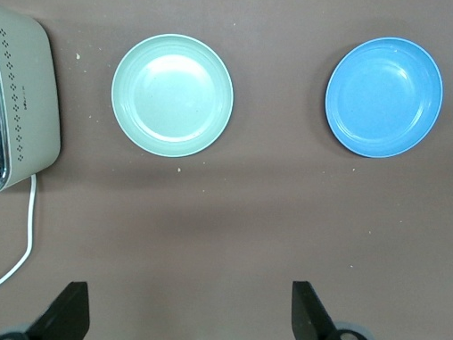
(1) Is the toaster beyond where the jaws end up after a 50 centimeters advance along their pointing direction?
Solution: No
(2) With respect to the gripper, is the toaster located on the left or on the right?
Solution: My answer: left.
